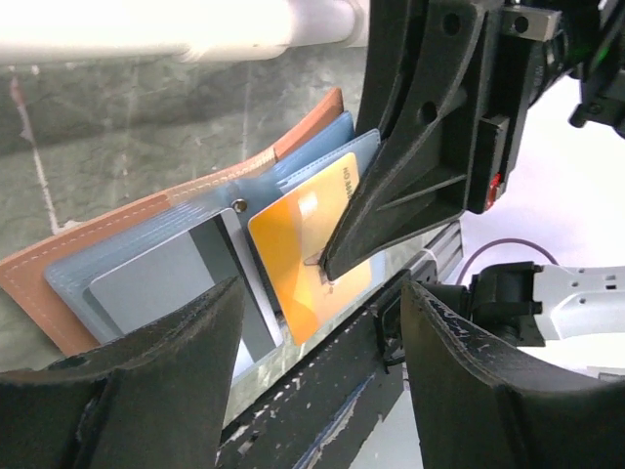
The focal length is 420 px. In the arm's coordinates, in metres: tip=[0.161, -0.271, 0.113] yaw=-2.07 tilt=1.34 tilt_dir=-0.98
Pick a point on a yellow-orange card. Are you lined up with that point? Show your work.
Yellow-orange card: at (293, 227)
Spot straight below the gripper: (134, 287)
Offset right in the image ~ 0.004 m
Offset up in the image ~ 0.024 m
Image right, in the arm's axes = (cos(yaw), sin(yaw)) = (cos(-2.07), sin(-2.07)) = (-0.479, -0.878)
Image up, in the arm's axes = (-sin(yaw), cos(yaw)) = (0.878, -0.479)
Move = offset right * image right + offset up * image up = 0.004 * (-0.479, -0.878) + 0.024 * (0.878, -0.479) = (0.019, -0.015) m
Target = tip + move = (0.161, -0.271) + (0.019, -0.015) = (0.180, -0.286) m
Length of the move = sqrt(0.019**2 + (-0.015)**2) = 0.024 m
Lined up (within 0.02 m)? 0.024 >= 0.02, so no
